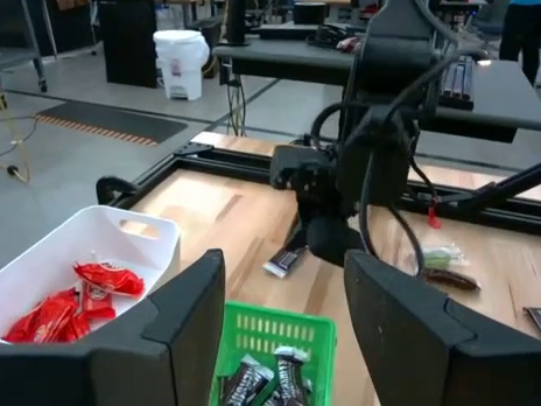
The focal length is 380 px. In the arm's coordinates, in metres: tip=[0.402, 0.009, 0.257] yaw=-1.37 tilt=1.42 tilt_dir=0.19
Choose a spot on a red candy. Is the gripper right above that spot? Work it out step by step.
Red candy: pixel (120, 281)
Where the gripper would land: below the image
Gap right in the image ≈ -0.154 m
Gap up in the image ≈ 0.246 m
Image right, in the arm's axes = (cos(yaw), sin(yaw)) = (cos(-1.37), sin(-1.37)) = (0.199, -0.980)
Image up, in the arm's axes = (-sin(yaw), cos(yaw)) = (0.980, 0.199)
Move = gap right × image right + gap up × image up = -0.154 × (0.199, -0.980) + 0.246 × (0.980, 0.199) = (0.210, 0.200) m
Goal = tip + move = (0.402, 0.009) + (0.210, 0.200) = (0.612, 0.209) m
Length of the move = √(0.210² + 0.200²) = 0.290 m
Lined up (within 0.02 m)? 0.290 ≥ 0.02, so no
